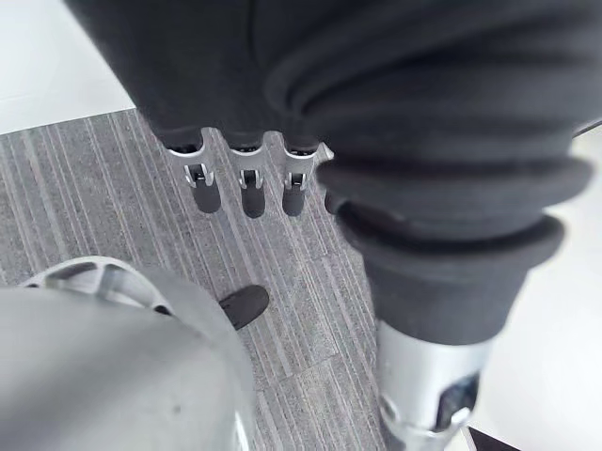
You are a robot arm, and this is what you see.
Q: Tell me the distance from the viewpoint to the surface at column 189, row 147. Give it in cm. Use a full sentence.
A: The surface at column 189, row 147 sits 14.2 cm from the camera.
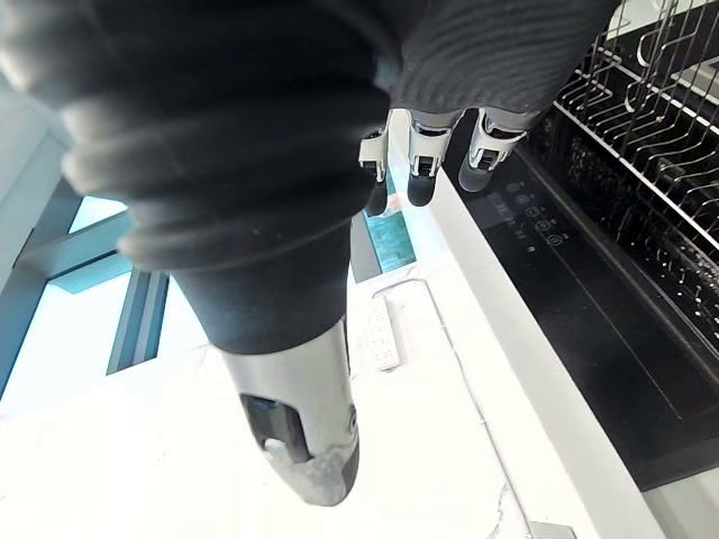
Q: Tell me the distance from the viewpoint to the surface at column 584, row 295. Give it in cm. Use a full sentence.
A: The surface at column 584, row 295 sits 36.6 cm from the camera.
